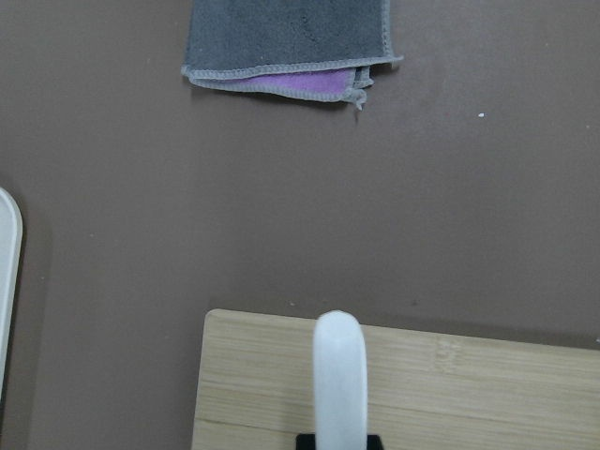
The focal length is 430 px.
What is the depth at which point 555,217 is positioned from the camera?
0.258 meters

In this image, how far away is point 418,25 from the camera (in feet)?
0.904

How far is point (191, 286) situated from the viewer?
0.924 feet

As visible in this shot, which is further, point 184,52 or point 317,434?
point 184,52

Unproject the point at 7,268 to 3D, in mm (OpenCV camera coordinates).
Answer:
(-195, 30, 288)

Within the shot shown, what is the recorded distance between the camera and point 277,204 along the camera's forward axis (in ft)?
0.914

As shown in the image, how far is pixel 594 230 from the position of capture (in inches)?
10.02

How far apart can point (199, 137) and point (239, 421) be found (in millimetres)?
180

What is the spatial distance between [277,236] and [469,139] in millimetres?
134

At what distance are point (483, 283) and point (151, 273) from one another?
0.210 meters

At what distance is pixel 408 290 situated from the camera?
0.265 m

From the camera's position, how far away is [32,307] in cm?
29.3

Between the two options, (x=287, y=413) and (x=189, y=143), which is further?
(x=189, y=143)

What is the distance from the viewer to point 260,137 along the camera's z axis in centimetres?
28.3

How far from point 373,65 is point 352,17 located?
33 millimetres

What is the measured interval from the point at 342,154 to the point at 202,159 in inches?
3.65

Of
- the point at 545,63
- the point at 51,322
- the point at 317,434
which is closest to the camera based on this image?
the point at 317,434

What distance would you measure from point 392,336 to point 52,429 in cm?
23.2

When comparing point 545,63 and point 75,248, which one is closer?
point 545,63

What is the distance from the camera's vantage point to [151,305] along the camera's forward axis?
28.4 cm

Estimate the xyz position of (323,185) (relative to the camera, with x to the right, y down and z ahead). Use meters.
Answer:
(0.015, -0.025, 0.276)

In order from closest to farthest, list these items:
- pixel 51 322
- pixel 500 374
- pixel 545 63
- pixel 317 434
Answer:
pixel 317 434
pixel 500 374
pixel 545 63
pixel 51 322

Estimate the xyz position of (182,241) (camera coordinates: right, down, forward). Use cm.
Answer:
(-7.8, 1.2, 28.5)
